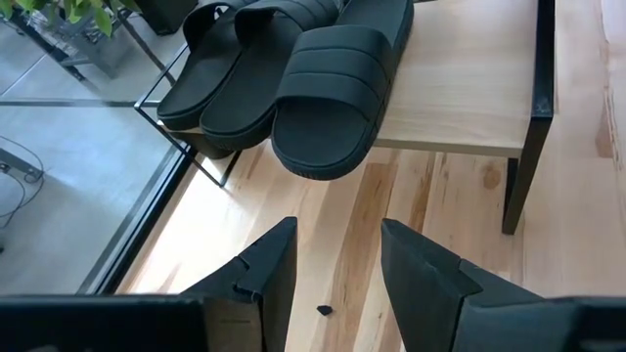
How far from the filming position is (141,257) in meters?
0.484

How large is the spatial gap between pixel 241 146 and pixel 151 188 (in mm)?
1828

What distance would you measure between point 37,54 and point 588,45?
4.732m

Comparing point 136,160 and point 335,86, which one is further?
point 136,160

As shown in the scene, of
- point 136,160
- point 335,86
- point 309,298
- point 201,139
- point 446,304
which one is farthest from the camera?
point 136,160

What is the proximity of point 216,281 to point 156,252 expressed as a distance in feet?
1.573

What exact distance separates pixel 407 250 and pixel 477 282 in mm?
20

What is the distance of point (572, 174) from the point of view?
33.7 centimetres

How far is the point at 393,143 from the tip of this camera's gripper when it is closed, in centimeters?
16.5

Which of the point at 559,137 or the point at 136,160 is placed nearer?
the point at 559,137

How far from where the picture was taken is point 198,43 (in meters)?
0.415

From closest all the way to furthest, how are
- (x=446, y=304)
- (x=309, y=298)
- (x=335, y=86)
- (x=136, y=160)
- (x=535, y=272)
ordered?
(x=446, y=304), (x=335, y=86), (x=535, y=272), (x=309, y=298), (x=136, y=160)

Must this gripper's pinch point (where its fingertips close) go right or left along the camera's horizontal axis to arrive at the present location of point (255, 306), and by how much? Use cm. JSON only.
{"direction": "left", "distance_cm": 2.0}

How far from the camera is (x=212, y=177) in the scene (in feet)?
1.678

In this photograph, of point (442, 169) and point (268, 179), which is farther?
point (268, 179)

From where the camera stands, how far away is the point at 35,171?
92.47 inches

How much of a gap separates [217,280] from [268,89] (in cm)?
26.9

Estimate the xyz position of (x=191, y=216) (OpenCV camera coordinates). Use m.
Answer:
(-0.194, 0.059, 0.495)

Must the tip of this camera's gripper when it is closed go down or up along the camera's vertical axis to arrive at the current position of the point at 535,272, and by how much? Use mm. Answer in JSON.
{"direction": "down", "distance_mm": 71}

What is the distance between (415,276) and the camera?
0.077m

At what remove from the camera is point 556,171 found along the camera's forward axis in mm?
345

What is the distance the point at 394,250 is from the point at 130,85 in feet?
10.592

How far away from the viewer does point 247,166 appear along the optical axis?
515mm

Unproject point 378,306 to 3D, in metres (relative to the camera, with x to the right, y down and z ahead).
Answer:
(0.066, 0.134, 0.332)

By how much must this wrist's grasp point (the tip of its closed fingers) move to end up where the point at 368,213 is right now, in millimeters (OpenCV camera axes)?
(56, 24, 286)

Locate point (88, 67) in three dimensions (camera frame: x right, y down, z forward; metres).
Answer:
(-2.360, -1.154, 3.261)

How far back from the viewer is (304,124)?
0.850ft
